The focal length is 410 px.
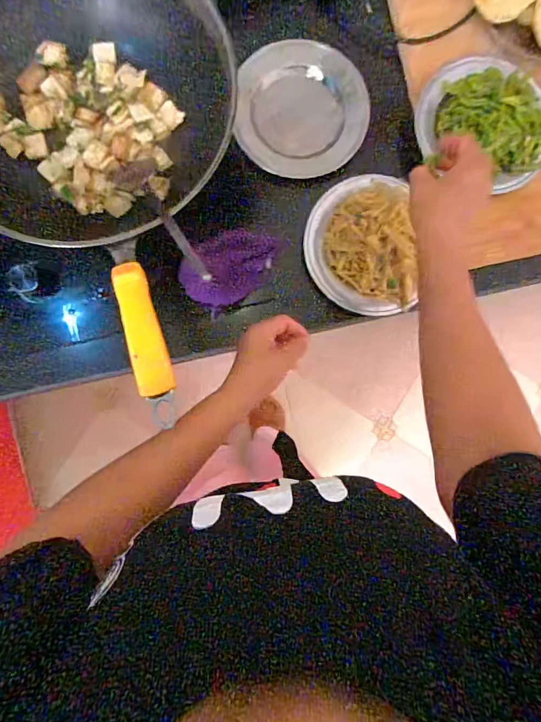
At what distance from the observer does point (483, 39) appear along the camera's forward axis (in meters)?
0.638

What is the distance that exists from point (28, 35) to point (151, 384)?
0.474m

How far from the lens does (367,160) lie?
62.1 centimetres

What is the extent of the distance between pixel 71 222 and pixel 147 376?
10.31 inches

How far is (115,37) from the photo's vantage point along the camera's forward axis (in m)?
0.516

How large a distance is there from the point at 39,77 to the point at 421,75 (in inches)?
22.01

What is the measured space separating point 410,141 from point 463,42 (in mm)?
206

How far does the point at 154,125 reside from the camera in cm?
52.6

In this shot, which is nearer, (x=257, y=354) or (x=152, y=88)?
(x=257, y=354)

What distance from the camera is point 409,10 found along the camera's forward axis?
64.0cm

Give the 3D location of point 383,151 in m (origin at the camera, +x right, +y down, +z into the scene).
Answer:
(0.172, -0.322, 0.617)

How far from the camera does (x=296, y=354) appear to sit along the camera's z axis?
490 millimetres

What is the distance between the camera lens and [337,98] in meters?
0.626

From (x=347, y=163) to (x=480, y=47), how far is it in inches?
11.41

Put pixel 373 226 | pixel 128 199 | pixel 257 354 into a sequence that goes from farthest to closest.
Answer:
1. pixel 373 226
2. pixel 128 199
3. pixel 257 354

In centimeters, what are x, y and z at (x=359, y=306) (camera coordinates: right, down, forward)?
(13.8, -8.6, 63.0)

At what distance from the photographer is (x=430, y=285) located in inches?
17.52

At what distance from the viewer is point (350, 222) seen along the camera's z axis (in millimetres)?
591

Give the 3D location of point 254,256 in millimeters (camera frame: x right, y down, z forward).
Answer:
(-24, -159, 609)

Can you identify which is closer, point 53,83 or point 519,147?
point 53,83

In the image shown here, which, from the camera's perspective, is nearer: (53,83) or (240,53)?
(53,83)

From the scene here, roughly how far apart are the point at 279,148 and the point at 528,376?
1.515 m

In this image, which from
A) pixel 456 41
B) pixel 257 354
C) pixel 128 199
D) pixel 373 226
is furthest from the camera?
pixel 456 41
